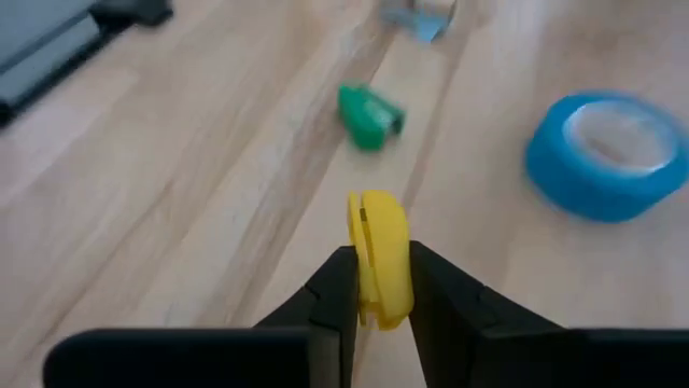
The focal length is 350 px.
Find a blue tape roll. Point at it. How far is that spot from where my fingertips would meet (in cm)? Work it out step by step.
Where the fingertips would meet: pixel (379, 254), depth ≈ 10.9 cm
Blue tape roll: pixel (606, 193), depth ≈ 15.0 cm
Forward = object depth − fingertip depth = 15.0 − 10.9 = 4.1 cm
Right of the fingertips ≈ 10.4 cm
Down from the fingertips ≈ -1.9 cm
Total distance = √(forward² + right² + down²) = √(4.1² + 10.4² + (-1.9)²) = 11.3 cm
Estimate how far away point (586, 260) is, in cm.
15.1
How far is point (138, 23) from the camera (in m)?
0.251
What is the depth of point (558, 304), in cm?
14.1
